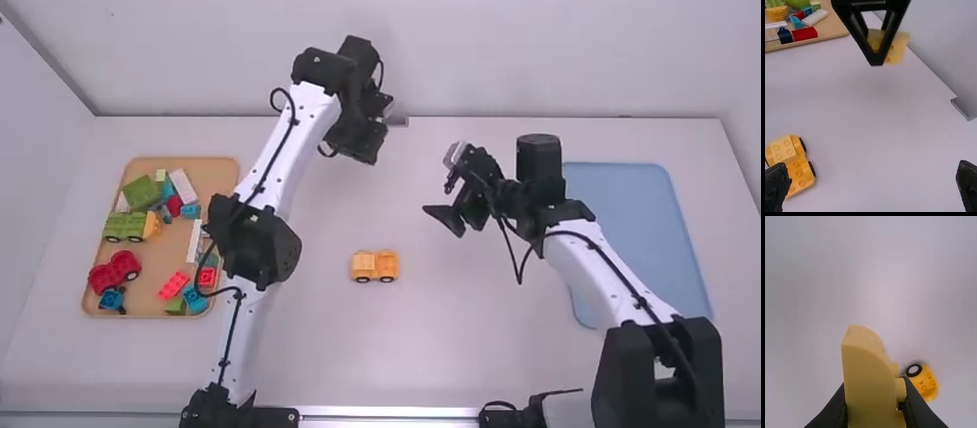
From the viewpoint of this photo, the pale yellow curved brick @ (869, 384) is 6.3 cm away.
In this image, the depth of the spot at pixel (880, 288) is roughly 25.7 cm.
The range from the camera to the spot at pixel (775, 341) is 25.9 cm.
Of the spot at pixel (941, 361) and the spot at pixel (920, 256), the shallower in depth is the spot at pixel (920, 256).
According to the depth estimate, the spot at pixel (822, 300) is 25.2 cm from the camera.
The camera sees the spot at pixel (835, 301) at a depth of 25.5 cm.
